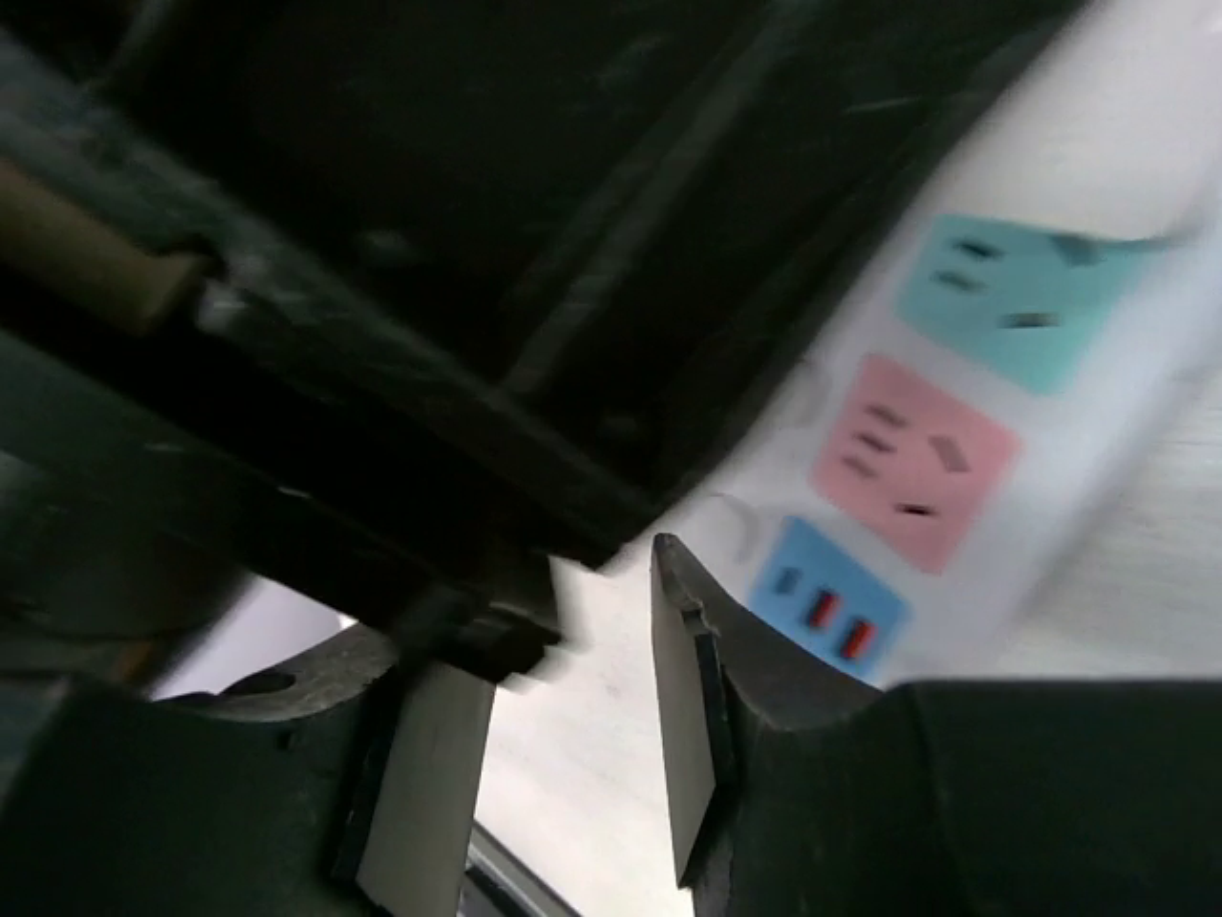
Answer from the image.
Does the pink rectangular plug block measure less than 3 in from side to side?
[a] No [b] Yes
b
dist the pink rectangular plug block seen at (913, 459) to the white plastic power strip seen at (995, 373)?
[a] 0.5 in [b] 0.9 in
b
How far is the pink rectangular plug block from where the picture was taken?
[a] 3.2 in [b] 6.4 in [c] 12.8 in
b
